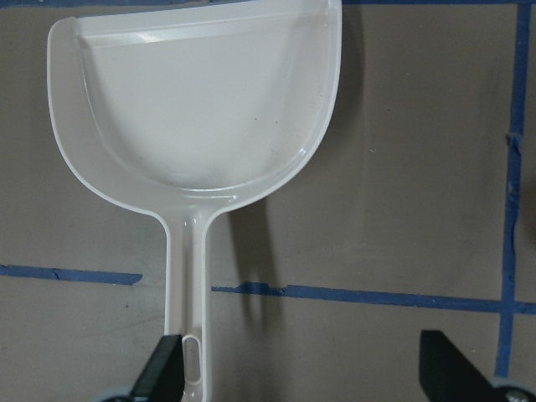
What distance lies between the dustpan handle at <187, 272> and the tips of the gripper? 12.1 cm
